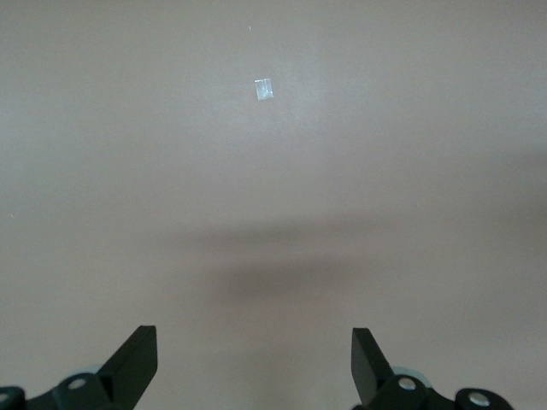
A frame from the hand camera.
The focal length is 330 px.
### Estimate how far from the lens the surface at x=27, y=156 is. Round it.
Roughly 53 cm.

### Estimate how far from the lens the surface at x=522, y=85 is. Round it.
Roughly 50 cm.

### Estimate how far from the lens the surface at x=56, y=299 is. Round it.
Roughly 58 cm.

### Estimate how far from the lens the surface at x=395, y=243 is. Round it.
Roughly 55 cm.

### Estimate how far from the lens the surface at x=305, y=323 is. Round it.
Roughly 58 cm.

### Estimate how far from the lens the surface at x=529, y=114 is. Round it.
Roughly 51 cm.

